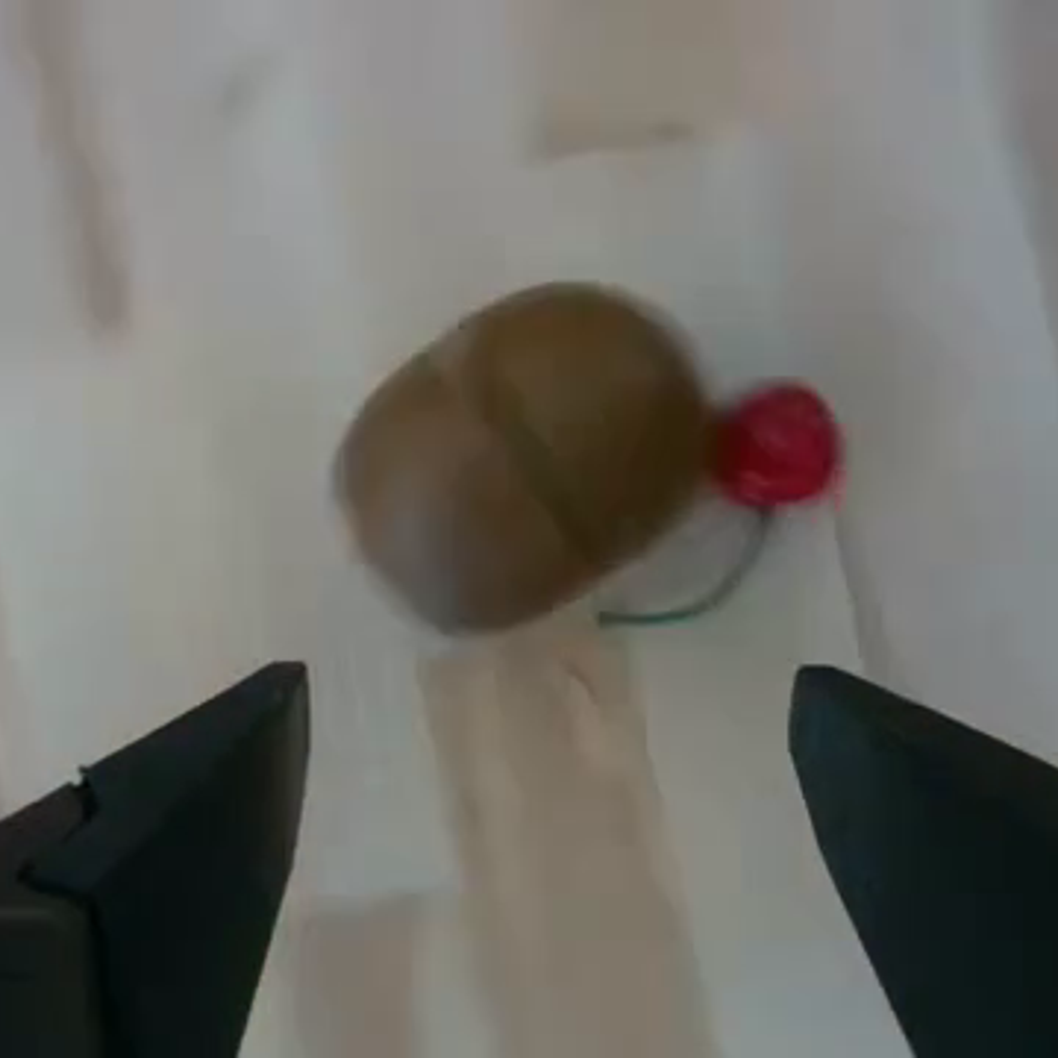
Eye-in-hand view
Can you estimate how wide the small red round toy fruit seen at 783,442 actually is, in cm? ~2 centimeters
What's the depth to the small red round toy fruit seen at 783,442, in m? ~0.17 meters
